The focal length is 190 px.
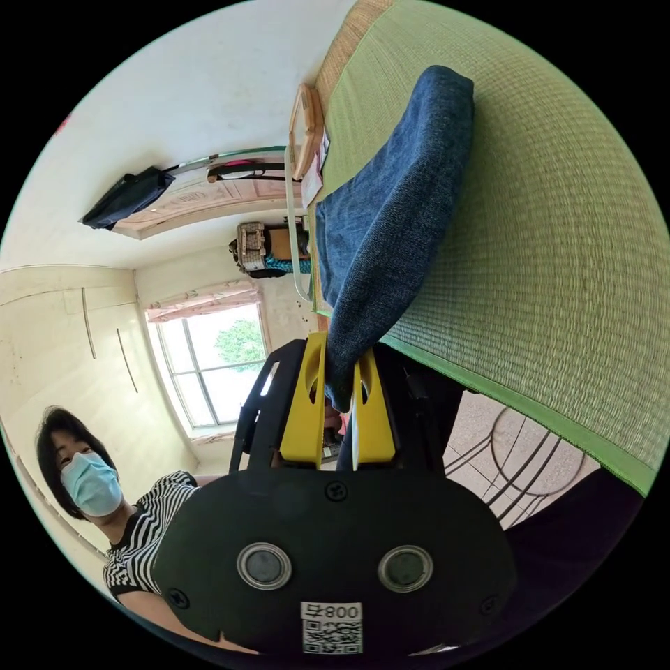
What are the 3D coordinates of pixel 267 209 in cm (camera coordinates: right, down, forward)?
(-97.0, -183.4, 226.3)

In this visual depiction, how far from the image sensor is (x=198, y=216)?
1965 millimetres

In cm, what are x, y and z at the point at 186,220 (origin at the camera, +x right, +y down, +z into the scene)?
(-209.1, -167.4, 191.7)

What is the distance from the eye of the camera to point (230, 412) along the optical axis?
4530 millimetres

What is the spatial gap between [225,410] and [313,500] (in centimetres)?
560.2

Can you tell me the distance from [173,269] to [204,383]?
2.772 m

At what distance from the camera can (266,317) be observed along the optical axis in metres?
4.015

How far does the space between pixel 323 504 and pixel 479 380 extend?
0.795 feet

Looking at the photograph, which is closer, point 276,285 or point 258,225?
point 258,225

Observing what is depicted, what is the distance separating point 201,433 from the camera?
423.7 cm

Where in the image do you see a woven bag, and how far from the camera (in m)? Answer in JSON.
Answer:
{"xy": [252, 255], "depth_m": 2.740}

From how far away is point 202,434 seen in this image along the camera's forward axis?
4.201m

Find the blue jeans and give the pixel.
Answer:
(381,230)

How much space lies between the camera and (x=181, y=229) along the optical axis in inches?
80.85

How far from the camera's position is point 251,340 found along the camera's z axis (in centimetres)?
417.6

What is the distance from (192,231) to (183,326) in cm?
233.2

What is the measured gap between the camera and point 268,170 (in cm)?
120.5

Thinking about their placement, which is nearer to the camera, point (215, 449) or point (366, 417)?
point (366, 417)

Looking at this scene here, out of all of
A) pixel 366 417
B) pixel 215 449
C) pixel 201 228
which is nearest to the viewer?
pixel 366 417

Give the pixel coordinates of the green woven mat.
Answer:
(551, 230)
